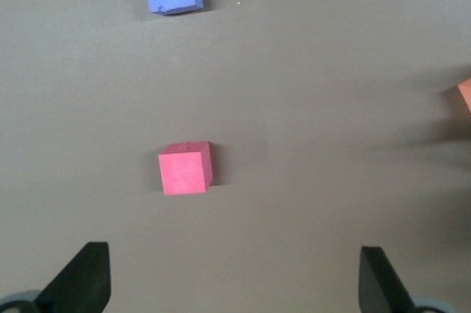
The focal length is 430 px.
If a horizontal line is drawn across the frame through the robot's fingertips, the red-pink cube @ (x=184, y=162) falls above it.
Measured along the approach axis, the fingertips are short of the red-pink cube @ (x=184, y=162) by 0.42 m.
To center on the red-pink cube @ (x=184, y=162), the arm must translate left.
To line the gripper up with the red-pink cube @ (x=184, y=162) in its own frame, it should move 0.10 m to the left and 0.05 m down.
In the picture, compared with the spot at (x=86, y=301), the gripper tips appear higher.
